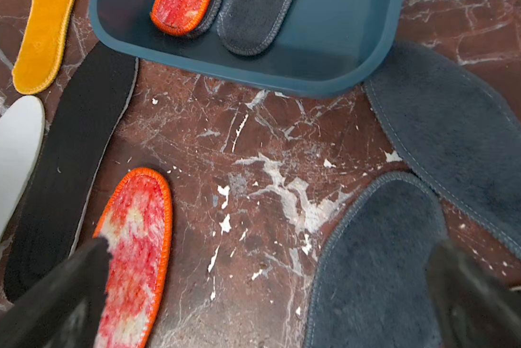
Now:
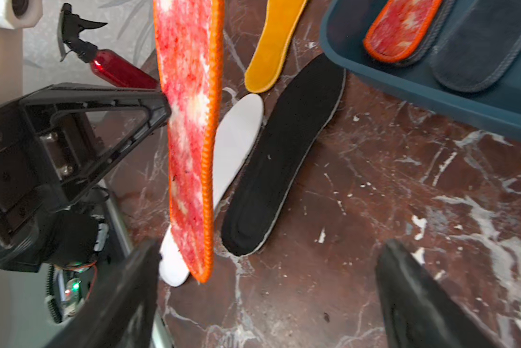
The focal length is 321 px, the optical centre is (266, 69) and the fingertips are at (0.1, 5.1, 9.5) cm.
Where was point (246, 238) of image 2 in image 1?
[40, 277]
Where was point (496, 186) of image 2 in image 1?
[280, 137]
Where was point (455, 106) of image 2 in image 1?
[234, 79]
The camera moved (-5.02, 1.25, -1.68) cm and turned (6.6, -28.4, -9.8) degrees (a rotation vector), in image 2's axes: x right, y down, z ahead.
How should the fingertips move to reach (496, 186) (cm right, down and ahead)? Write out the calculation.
In image 1: (280, 137)
Lens distortion: small
Without the rotation = (280, 137) rotated by (-6.6, 28.4, 9.8) degrees = (442, 209)
Disparity in x = 442 - 496 = -54 px
Pixels from centre = 442 - 266 = 176 px
Depth = (focal length × move right - pixels from centre × move ahead) / disparity = (321 × (-5.02) - 176 × (-1.68)) / (-54) = (-1611.42 - (-295.68)) / (-54) = -1315.74 / (-54) = 24.4 cm
Right of the camera ≈ 17.6 cm
Down from the camera ≈ 8.3 cm
From the fingertips = (right, down, depth) - fingertips = (17.6, 8.3, 24.4) - (0.1, 5.1, 9.5) = (17.5, 3.2, 14.9) cm
If I closed now, would that point be between the fingertips? no
